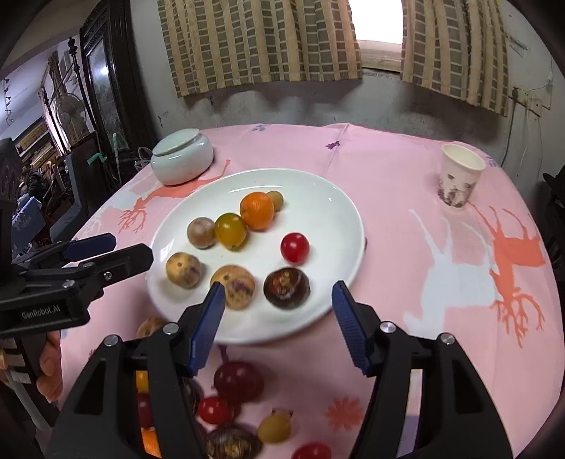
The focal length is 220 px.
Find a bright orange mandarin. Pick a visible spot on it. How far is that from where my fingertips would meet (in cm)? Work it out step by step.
Where the fingertips would meet: pixel (281, 290), depth ~ 12.9 cm
Bright orange mandarin: pixel (256, 208), depth ~ 25.0 cm
Forward = object depth - fingertip depth = 25.0 - 12.9 = 12.1 cm
Right of the fingertips ~ -2.8 cm
Down from the fingertips ~ -6.3 cm
Distance = sqrt(forward**2 + right**2 + down**2) = sqrt(12.1**2 + (-2.8)**2 + (-6.3)**2) = 13.9 cm
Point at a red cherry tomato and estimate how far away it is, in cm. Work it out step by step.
Position in the image: (295, 246)
Edge pixels: (281, 241), (307, 254)
Size in pixels = sqrt((307 - 281)**2 + (254 - 241)**2) = 29 px
True size ~ 2.9 cm
Depth = focal length * true size / size in pixels = 220 * 2.9 / 29 = 22.0 cm
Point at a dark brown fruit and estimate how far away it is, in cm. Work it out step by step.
Position in the image: (287, 286)
Edge pixels: (265, 297), (308, 280)
Size in pixels = sqrt((308 - 265)**2 + (297 - 280)**2) = 46 px
True size ~ 4.1 cm
Depth = focal length * true size / size in pixels = 220 * 4.1 / 46 = 19.6 cm
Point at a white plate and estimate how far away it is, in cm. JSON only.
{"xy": [316, 209], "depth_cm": 27.7}
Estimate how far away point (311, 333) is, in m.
0.180
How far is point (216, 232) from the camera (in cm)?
24.9
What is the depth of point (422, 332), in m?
0.156
